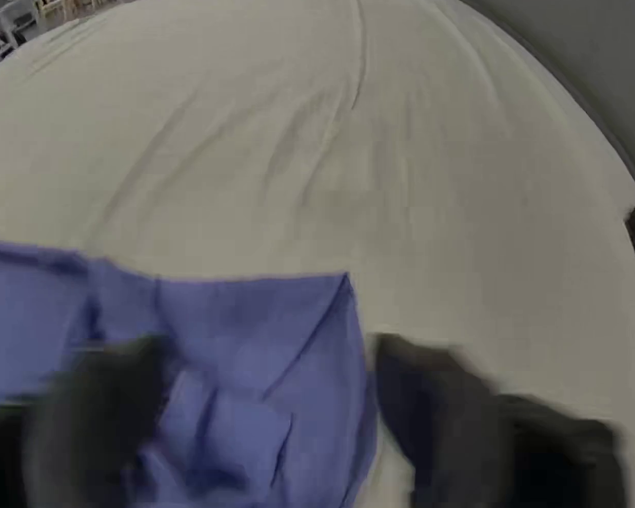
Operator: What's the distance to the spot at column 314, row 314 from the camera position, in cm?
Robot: approx. 19.4 cm
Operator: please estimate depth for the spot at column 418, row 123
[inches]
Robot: approx. 12.0 in
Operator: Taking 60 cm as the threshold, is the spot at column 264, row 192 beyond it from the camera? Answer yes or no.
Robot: no
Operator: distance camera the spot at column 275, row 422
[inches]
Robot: approx. 5.8 in
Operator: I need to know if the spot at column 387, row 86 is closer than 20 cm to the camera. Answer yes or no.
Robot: no
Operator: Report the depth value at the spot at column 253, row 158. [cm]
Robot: approx. 27.0 cm
